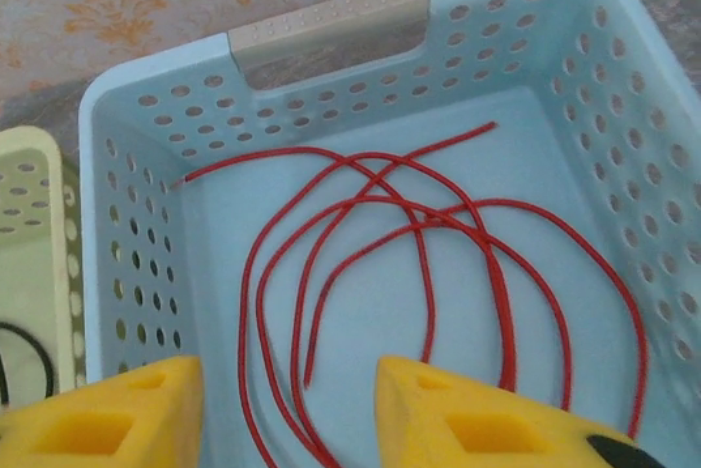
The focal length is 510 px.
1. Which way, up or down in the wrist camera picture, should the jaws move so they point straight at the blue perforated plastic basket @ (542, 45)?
up
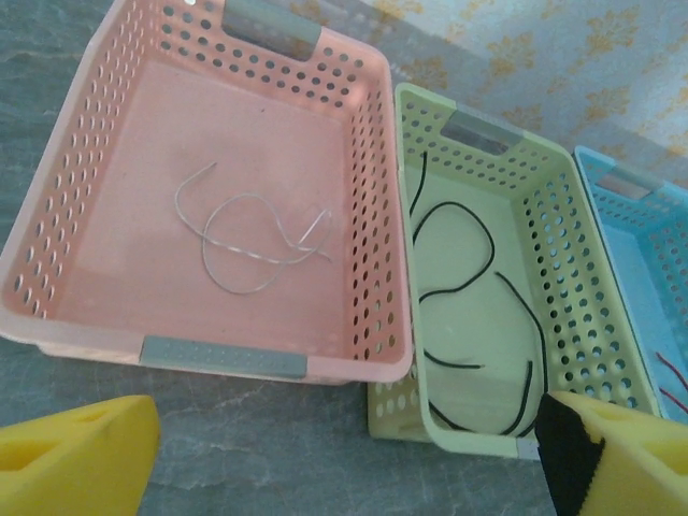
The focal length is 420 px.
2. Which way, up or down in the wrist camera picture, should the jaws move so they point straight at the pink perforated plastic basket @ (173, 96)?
up
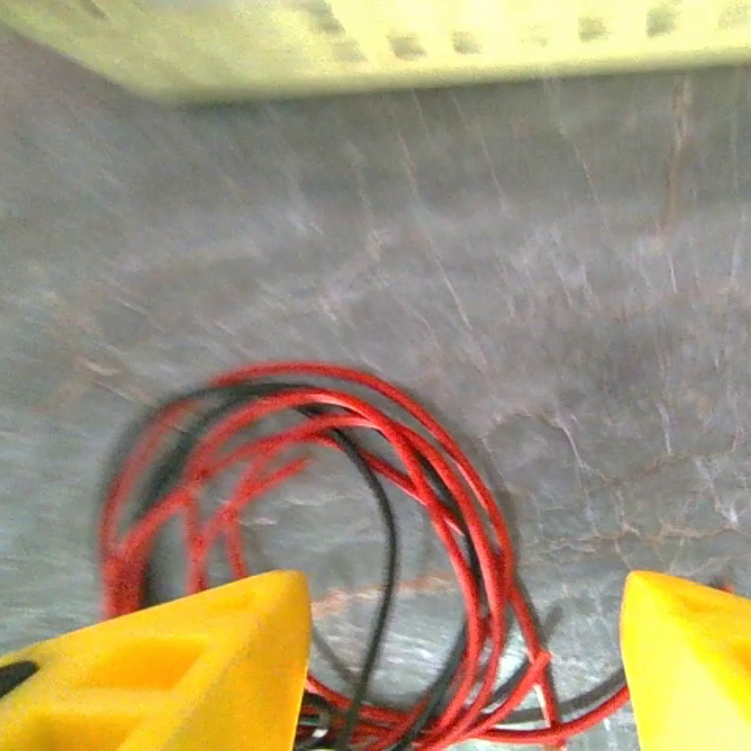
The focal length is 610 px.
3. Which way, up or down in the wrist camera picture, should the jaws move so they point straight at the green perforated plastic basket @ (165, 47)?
up
